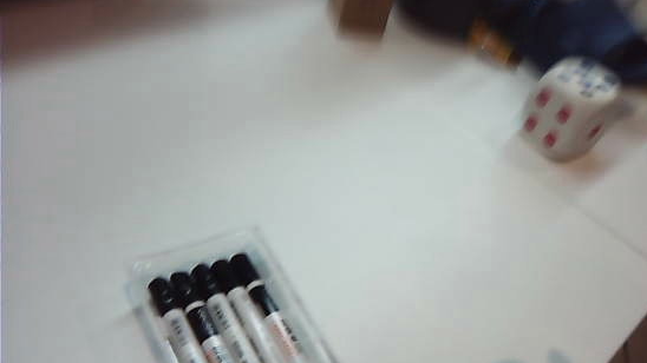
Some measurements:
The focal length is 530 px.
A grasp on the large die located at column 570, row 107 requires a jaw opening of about 10 centimeters.
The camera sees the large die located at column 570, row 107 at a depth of 61 centimeters.
